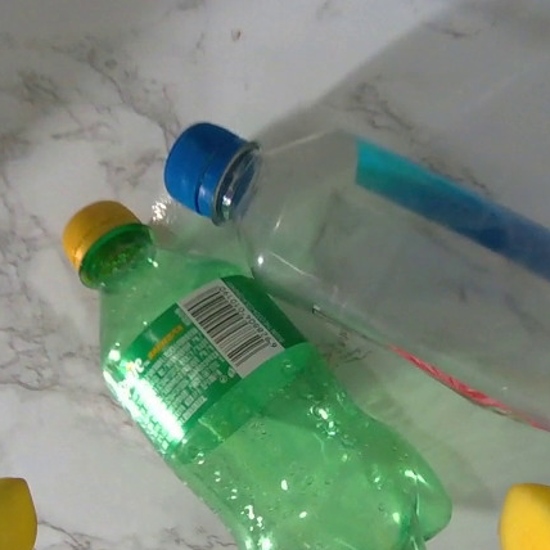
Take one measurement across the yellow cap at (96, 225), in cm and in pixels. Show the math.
Physical span ≈ 2.6 cm
Opposite edges: (65, 249), (122, 206)
Span in the image = √((122 − 65)² + (249 − 206)²) = 71 px
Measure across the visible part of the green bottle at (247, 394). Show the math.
Physical span ≈ 5.5 cm
Opposite edges: (172, 467), (305, 340)
Span in the image = √((305 − 172)² + (467 − 340)²) = 184 px
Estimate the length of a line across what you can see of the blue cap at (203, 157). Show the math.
Physical span ≈ 2.8 cm
Opposite edges: (181, 202), (219, 126)
Span in the image = √((219 − 181)² + (202 − 126)²) = 85 px
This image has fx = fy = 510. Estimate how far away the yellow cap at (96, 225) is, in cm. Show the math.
Depth = focal length × physical span ÷ span in the image = 510 × 2.6 ÷ 71 = 18.7 cm
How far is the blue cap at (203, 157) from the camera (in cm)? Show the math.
Depth = focal length × physical span ÷ span in the image = 510 × 2.8 ÷ 85 = 16.8 cm
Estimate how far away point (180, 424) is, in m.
0.144
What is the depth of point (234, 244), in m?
0.204
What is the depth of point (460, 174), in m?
0.185
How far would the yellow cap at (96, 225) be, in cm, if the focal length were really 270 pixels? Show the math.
Depth = focal length × physical span ÷ span in the image = 270 × 2.6 ÷ 71 = 9.9 cm
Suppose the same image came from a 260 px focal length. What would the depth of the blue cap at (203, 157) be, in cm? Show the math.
Depth = focal length × physical span ÷ span in the image = 260 × 2.8 ÷ 85 = 8.6 cm
